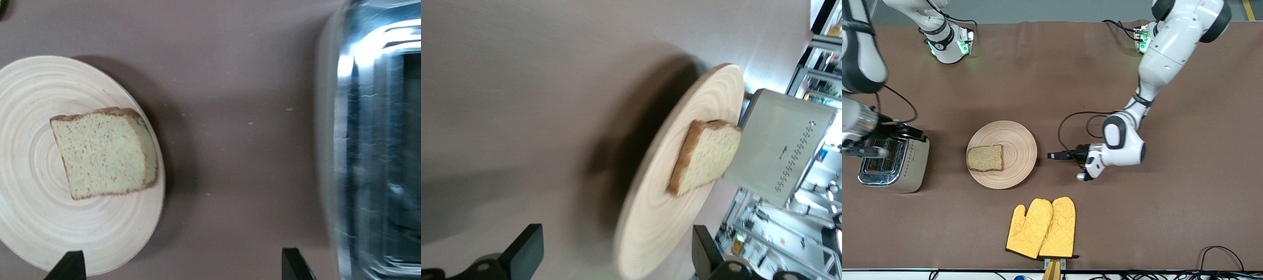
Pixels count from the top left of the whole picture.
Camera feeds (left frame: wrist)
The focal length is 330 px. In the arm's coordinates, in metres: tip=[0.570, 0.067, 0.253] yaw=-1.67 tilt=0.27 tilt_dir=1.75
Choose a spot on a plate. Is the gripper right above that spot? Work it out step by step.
Plate: at (15, 183)
Where the gripper would land: (248, 143)
Error right in the picture ≈ -0.334 m
Error up in the picture ≈ -0.067 m
Picture right, in the arm's axes = (cos(yaw), sin(yaw)) = (cos(-1.67), sin(-1.67)) = (-0.099, -0.995)
Picture up, in the arm's axes = (-sin(yaw), cos(yaw)) = (0.995, -0.099)
Move = error right · picture right + error up · picture up = -0.334 · (-0.099, -0.995) + (-0.067) · (0.995, -0.099) = (-0.034, 0.339) m
Goal = tip + move = (0.570, 0.067) + (-0.034, 0.339) = (0.536, 0.406) m
Distance to move = √((-0.034)² + 0.339²) = 0.341 m
Lined up (within 0.02 m)? 0.341 ≥ 0.02, so no
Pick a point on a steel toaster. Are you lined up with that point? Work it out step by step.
Steel toaster: at (410, 166)
Where the gripper would land: (248, 143)
Error right in the picture ≈ 0.126 m
Error up in the picture ≈ 0.026 m (measured in the arm's xy plane; from this camera angle, the point appears below the landing spot)
Picture right, in the arm's axes = (cos(yaw), sin(yaw)) = (cos(-1.67), sin(-1.67)) = (-0.099, -0.995)
Picture up, in the arm's axes = (-sin(yaw), cos(yaw)) = (0.995, -0.099)
Move = error right · picture right + error up · picture up = 0.126 · (-0.099, -0.995) + 0.026 · (0.995, -0.099) = (0.013, -0.128) m
Goal = tip + move = (0.570, 0.067) + (0.013, -0.128) = (0.583, -0.061) m
Distance to move = √(0.013² + (-0.128)²) = 0.129 m
Lined up (within 0.02 m)? 0.129 ≥ 0.02, so no
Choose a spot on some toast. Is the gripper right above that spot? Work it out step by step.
Toast: at (105, 154)
Where the gripper would land: (248, 143)
Error right in the picture ≈ -0.186 m
Error up in the picture ≈ -0.019 m
Picture right, in the arm's axes = (cos(yaw), sin(yaw)) = (cos(-1.67), sin(-1.67)) = (-0.099, -0.995)
Picture up, in the arm's axes = (-sin(yaw), cos(yaw)) = (0.995, -0.099)
Move = error right · picture right + error up · picture up = -0.186 · (-0.099, -0.995) + (-0.019) · (0.995, -0.099) = (0.000, 0.187) m
Goal = tip + move = (0.570, 0.067) + (0.000, 0.187) = (0.570, 0.254) m
Distance to move = √(0.000² + 0.187²) = 0.187 m
Lined up (within 0.02 m)? 0.187 ≥ 0.02, so no
